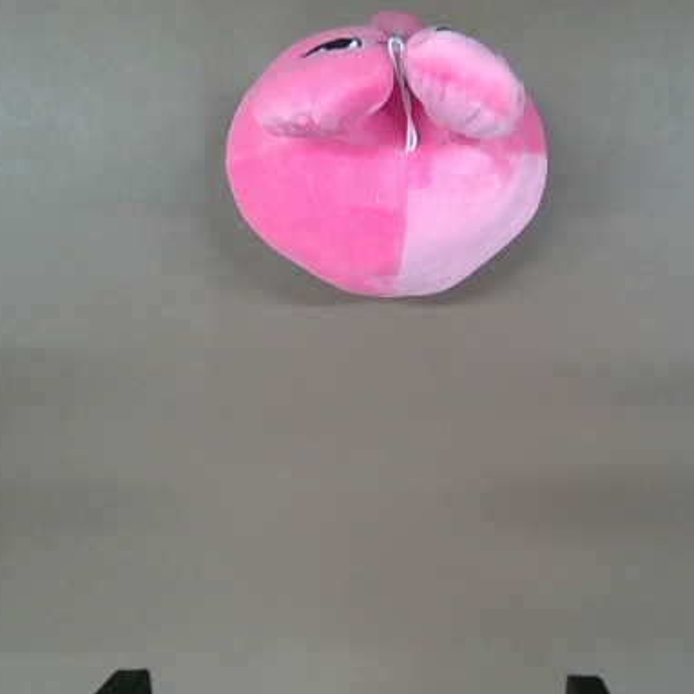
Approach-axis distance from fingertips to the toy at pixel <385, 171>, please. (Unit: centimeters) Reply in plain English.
Counting only the direction the gripper points, the toy at pixel <385, 171> is ahead of the jaw tips by 19.2 centimeters.
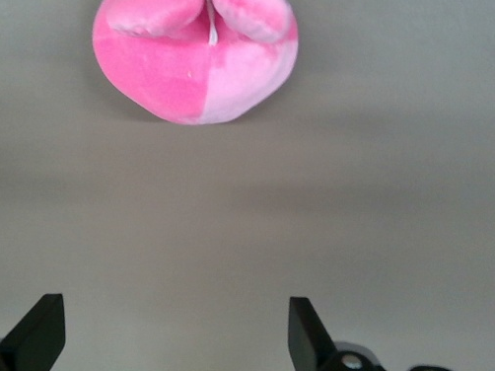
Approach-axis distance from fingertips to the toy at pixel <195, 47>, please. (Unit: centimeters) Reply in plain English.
Counting only the direction the gripper points, the toy at pixel <195, 47> is ahead of the jaw tips by 12.2 centimeters.
